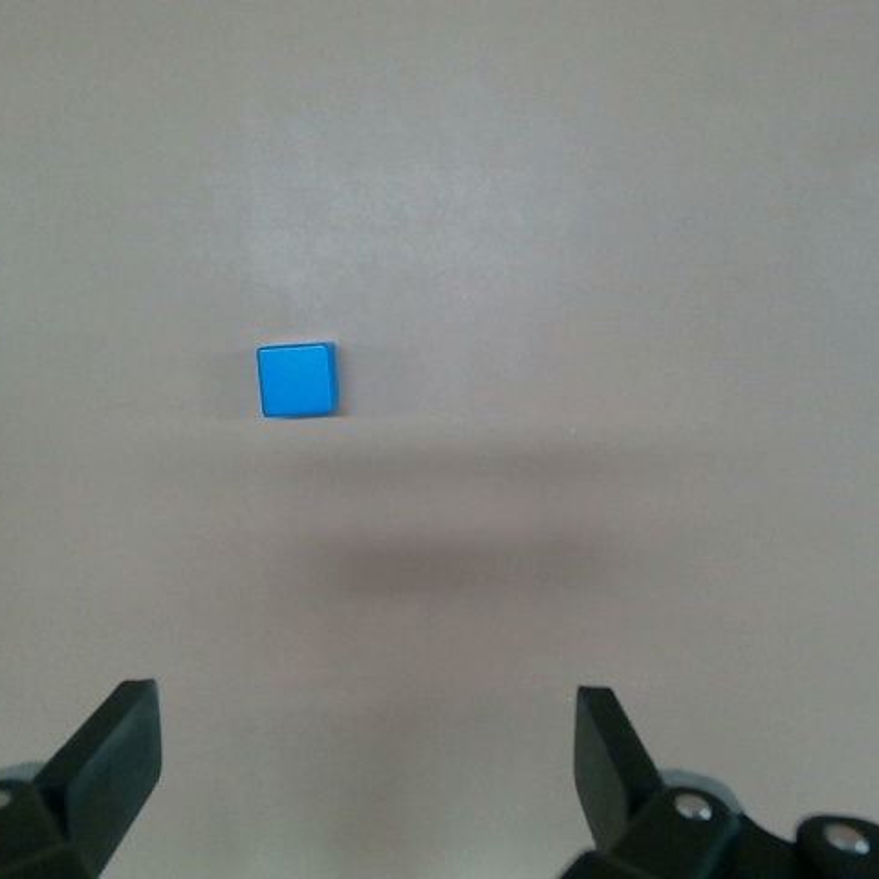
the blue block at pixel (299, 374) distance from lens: 50.0 cm.
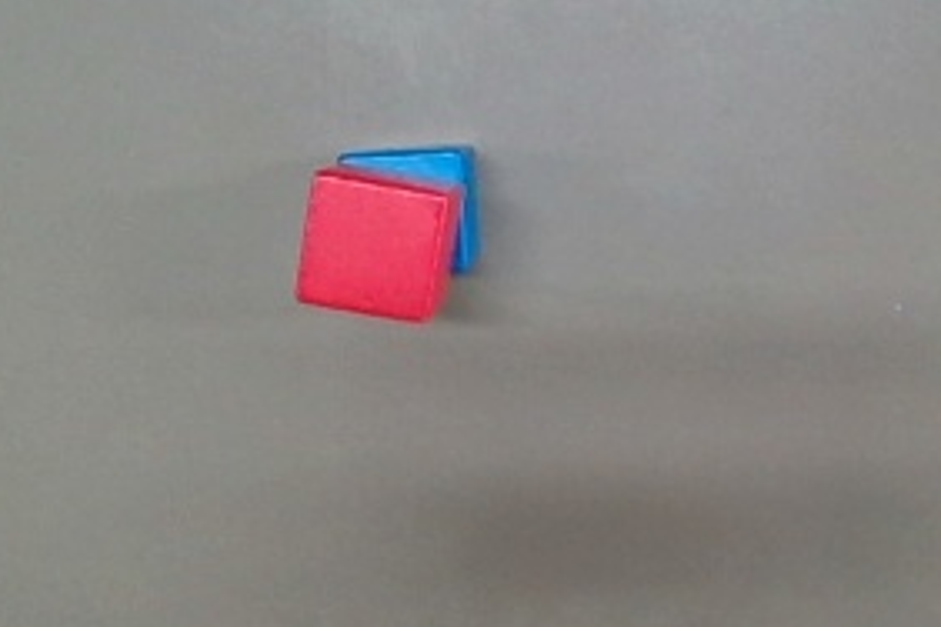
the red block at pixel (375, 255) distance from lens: 45.8 cm.
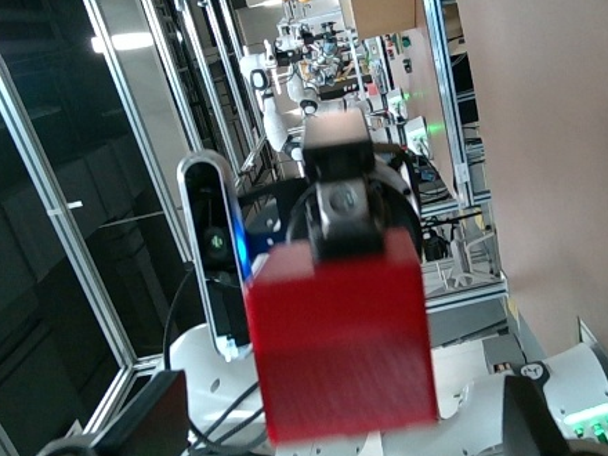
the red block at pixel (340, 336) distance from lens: 16.0 cm.
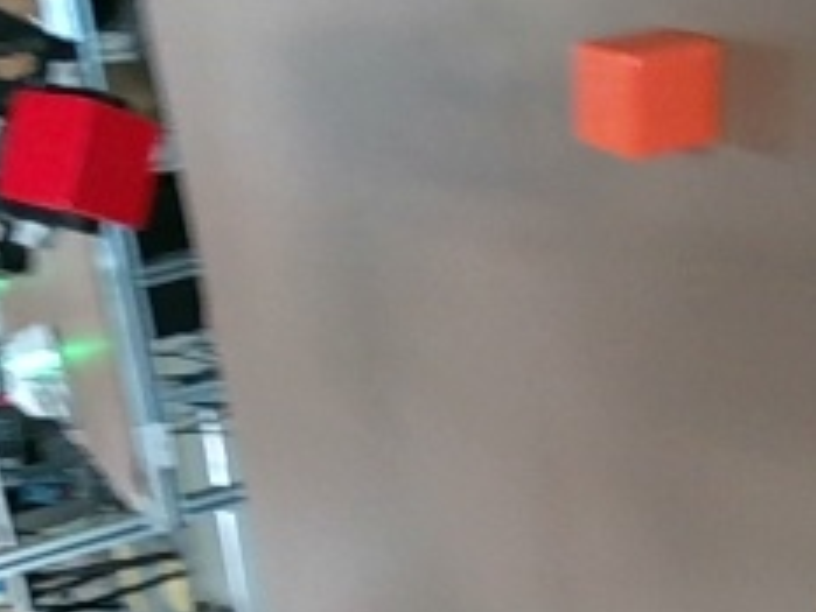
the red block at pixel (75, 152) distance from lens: 51.4 cm.
